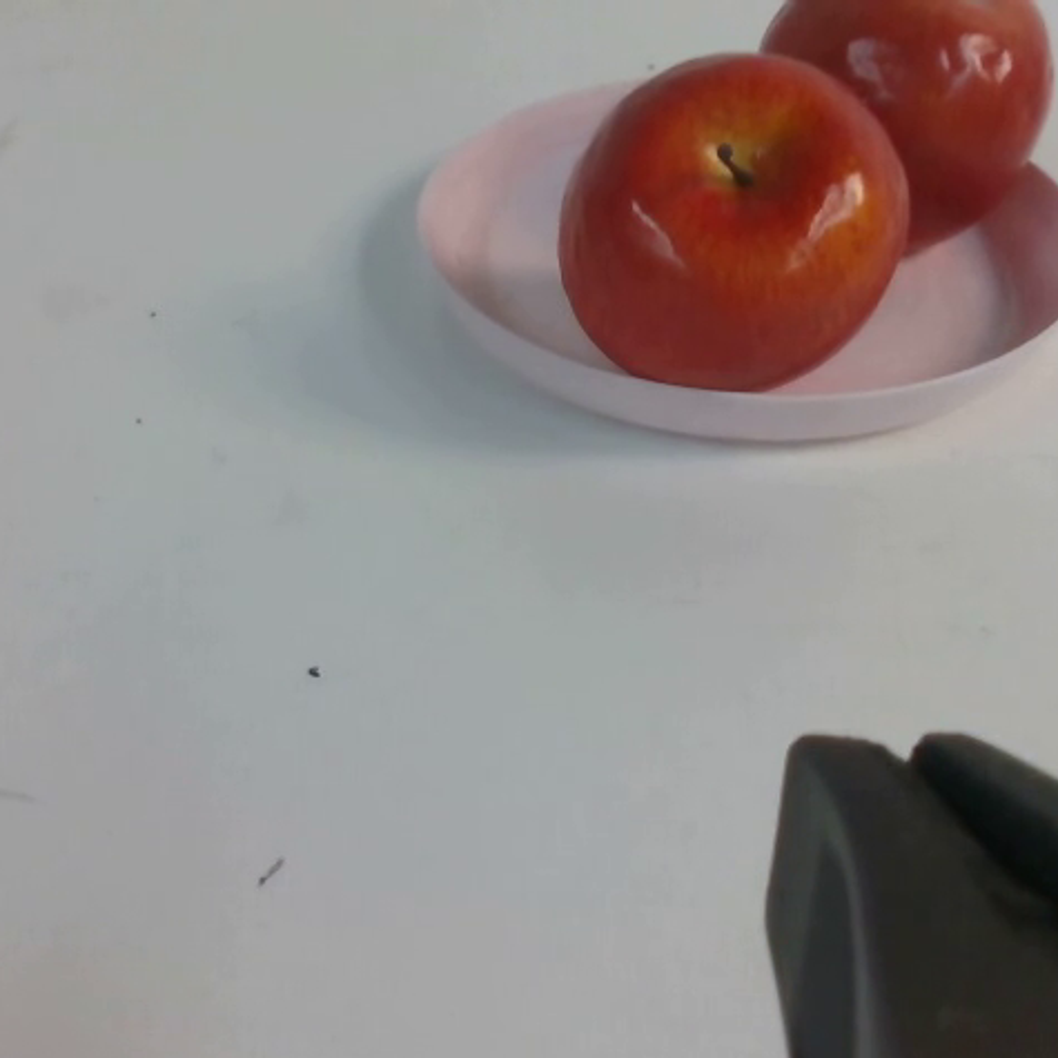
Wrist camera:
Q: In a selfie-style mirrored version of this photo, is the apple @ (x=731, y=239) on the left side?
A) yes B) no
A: A
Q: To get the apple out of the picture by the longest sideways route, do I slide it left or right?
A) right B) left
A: B
